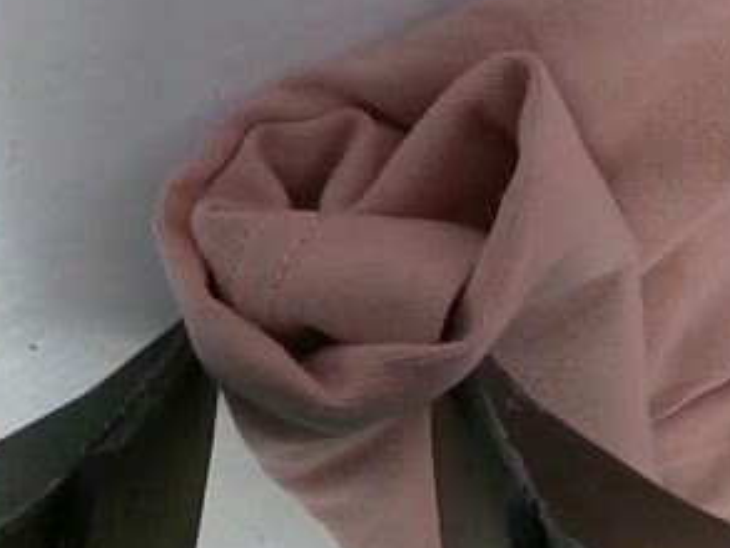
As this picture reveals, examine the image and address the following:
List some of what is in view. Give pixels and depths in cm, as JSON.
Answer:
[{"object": "small roll", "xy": [352, 232], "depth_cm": 12.7}]

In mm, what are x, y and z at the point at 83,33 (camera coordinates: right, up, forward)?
(-34, 29, 117)

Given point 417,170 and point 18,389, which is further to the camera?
point 18,389

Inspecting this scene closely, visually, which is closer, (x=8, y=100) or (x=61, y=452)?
(x=61, y=452)

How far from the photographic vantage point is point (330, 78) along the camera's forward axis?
0.127 m

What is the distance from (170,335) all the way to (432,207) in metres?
0.039

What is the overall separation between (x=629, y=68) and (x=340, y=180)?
4.3 cm

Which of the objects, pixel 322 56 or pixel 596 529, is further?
pixel 322 56

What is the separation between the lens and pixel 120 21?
4.60 inches

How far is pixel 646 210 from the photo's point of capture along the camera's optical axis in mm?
147

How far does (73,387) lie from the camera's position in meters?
0.154

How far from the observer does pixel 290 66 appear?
0.127 m

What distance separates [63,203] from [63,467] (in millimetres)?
53

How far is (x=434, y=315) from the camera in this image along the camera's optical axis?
0.415ft

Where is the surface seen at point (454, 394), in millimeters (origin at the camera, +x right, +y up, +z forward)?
(11, -15, 121)

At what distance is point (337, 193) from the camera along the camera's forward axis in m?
0.130

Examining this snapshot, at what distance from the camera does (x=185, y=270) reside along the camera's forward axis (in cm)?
13.1

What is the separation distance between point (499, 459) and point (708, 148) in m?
0.072
